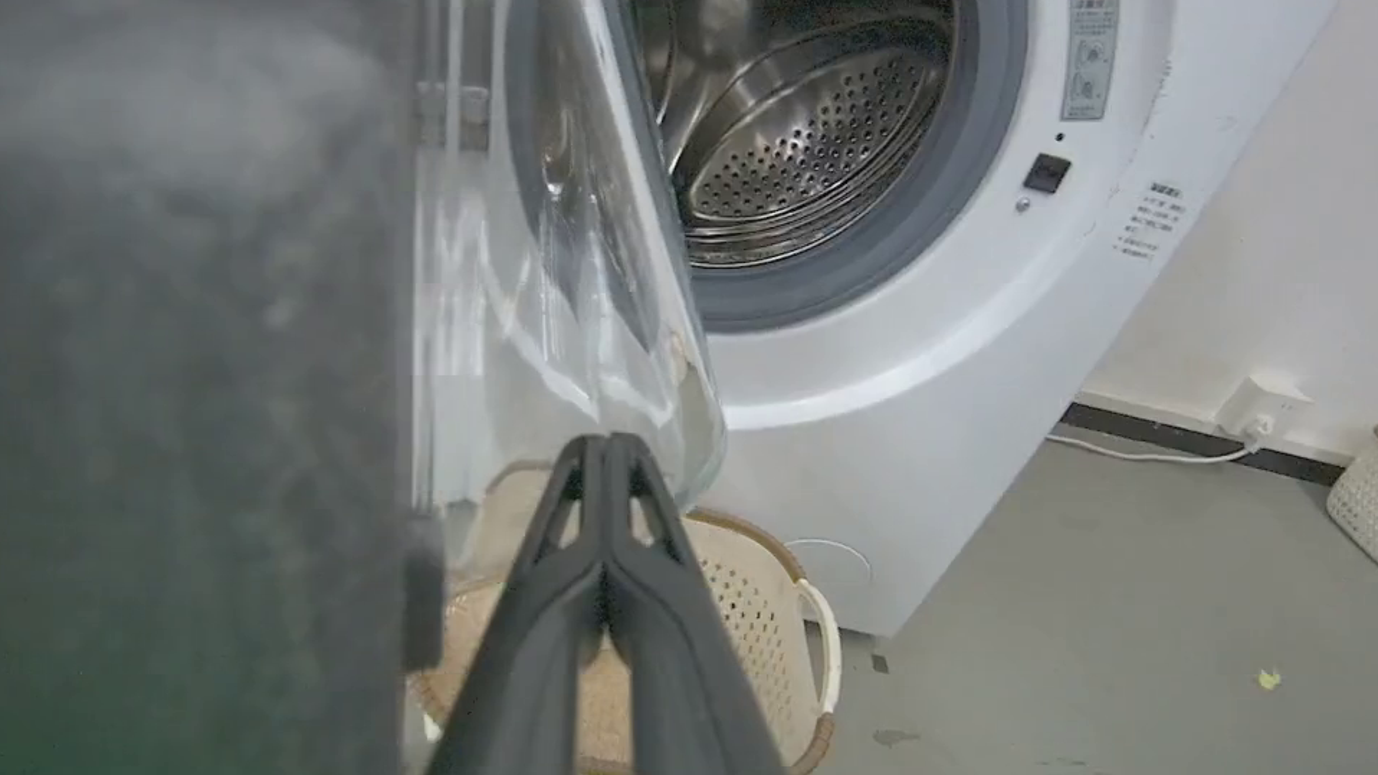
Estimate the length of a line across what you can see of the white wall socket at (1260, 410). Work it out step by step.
True size ~ 11.6 cm
Endpoints: (1239, 437), (1286, 379)
Size in the image = sqrt((1286 - 1239)**2 + (437 - 379)**2) = 75 px
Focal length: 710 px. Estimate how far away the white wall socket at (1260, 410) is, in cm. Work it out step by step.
Depth = focal length * true size / size in the image = 710 * 11.6 / 75 = 109.8 cm
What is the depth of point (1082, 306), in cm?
46.9
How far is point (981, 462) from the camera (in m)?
0.558
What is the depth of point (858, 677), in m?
0.700
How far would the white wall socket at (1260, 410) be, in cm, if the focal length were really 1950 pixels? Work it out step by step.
Depth = focal length * true size / size in the image = 1950 * 11.6 / 75 = 301.6 cm
